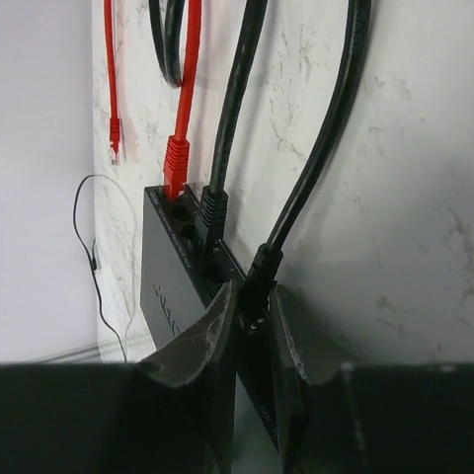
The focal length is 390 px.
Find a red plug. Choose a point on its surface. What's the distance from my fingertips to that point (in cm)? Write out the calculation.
Where the fingertips would meet: pixel (255, 292), depth ≈ 14.9 cm
Red plug: pixel (177, 155), depth ≈ 19.3 cm
Forward = object depth - fingertip depth = 19.3 - 14.9 = 4.4 cm
Right of the fingertips ≈ -4.0 cm
Down from the fingertips ≈ -6.2 cm
Distance = √(forward² + right² + down²) = √(4.4² + (-4.0)² + (-6.2)²) = 8.6 cm
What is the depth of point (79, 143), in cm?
53.0
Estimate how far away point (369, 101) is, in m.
0.098
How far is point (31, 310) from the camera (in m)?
0.783
